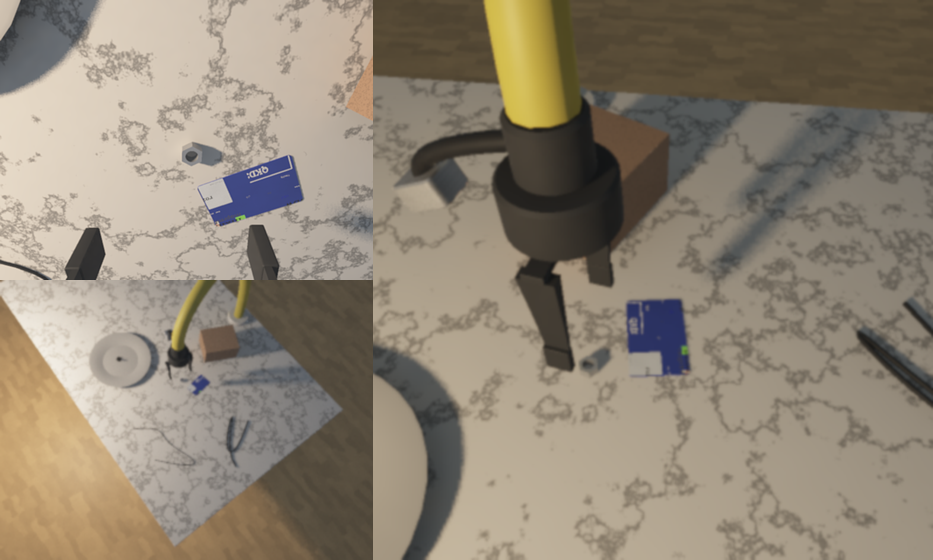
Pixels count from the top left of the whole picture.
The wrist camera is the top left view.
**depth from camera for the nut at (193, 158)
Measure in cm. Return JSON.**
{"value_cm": 19.6}

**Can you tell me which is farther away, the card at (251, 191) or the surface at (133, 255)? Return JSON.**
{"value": "surface at (133, 255)"}

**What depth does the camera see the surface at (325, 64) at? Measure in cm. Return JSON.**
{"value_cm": 16.7}

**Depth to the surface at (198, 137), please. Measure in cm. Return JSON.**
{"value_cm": 19.2}

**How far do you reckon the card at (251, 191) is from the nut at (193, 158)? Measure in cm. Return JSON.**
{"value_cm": 6.6}

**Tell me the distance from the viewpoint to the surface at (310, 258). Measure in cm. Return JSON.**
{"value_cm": 25.8}

